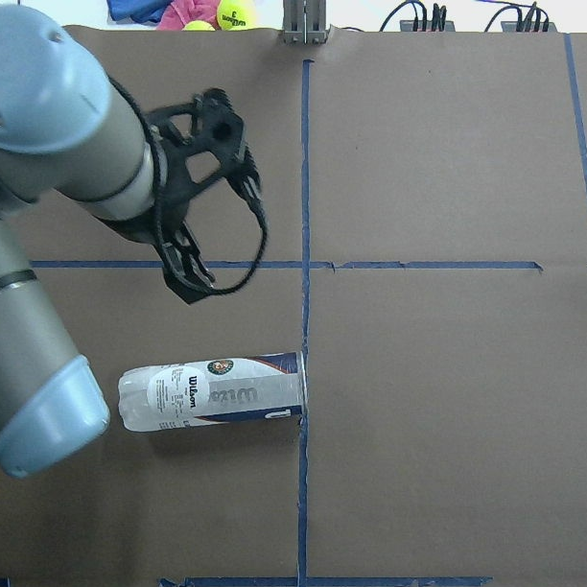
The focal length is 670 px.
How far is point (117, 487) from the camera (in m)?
0.79
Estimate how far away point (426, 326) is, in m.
0.86
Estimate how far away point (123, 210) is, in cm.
48.7
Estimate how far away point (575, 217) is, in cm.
92.8
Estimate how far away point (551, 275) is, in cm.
89.6
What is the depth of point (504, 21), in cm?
115.1
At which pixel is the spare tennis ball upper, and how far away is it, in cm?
(231, 14), 112.2 cm
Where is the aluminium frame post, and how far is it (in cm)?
(303, 21), 99.0 cm
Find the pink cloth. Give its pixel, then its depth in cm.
(179, 12), 115.8 cm
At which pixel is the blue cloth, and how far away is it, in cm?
(148, 11), 116.8 cm
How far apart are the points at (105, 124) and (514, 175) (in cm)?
68.5
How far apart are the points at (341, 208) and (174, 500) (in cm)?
44.7
